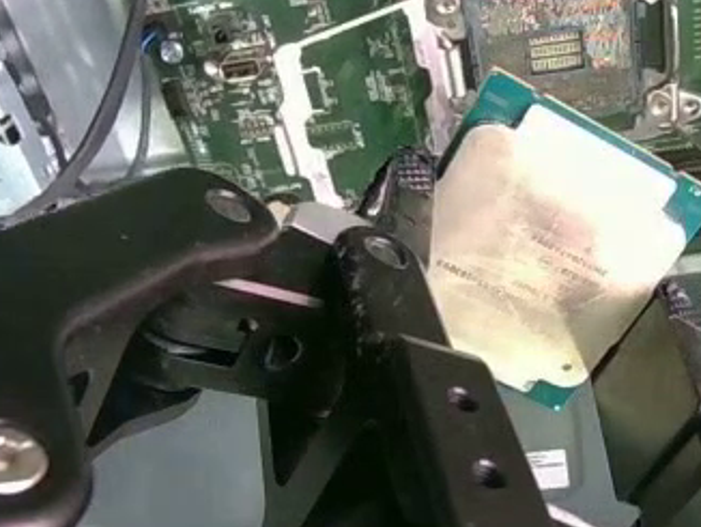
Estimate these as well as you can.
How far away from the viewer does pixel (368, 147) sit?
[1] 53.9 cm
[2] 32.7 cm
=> [2]
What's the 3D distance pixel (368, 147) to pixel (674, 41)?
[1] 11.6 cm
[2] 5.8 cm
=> [1]
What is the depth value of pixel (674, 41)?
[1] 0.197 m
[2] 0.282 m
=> [2]
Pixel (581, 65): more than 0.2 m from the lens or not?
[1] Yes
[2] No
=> [1]
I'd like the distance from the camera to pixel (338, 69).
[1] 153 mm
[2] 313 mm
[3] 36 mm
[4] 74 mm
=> [2]
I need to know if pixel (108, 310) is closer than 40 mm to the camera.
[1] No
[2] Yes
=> [1]
